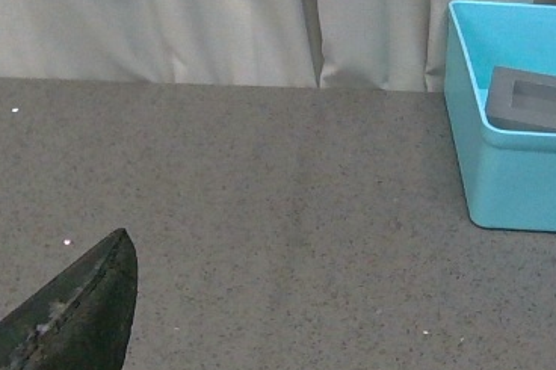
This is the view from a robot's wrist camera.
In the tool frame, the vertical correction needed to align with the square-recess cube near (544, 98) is 6.4 in down.
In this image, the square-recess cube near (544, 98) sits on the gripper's right.
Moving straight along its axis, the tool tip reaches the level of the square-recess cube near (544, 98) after 14.8 in.
